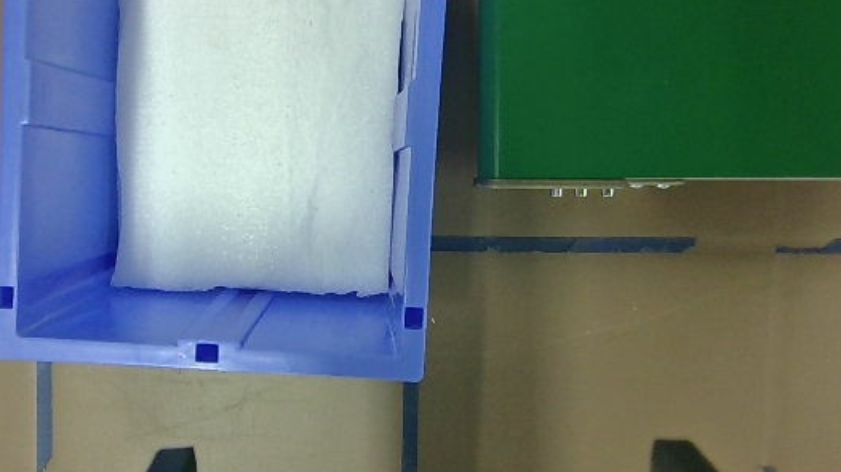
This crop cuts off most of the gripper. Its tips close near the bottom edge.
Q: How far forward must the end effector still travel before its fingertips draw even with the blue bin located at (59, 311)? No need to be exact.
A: 22 centimetres
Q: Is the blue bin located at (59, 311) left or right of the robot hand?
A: left
